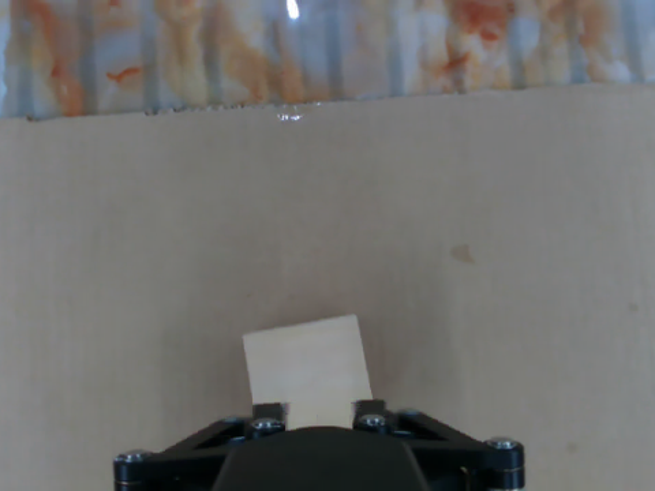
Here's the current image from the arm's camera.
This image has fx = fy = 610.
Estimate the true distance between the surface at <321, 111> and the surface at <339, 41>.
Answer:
2.0 inches
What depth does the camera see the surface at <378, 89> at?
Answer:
16.0 inches
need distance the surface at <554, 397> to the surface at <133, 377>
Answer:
10.1 inches
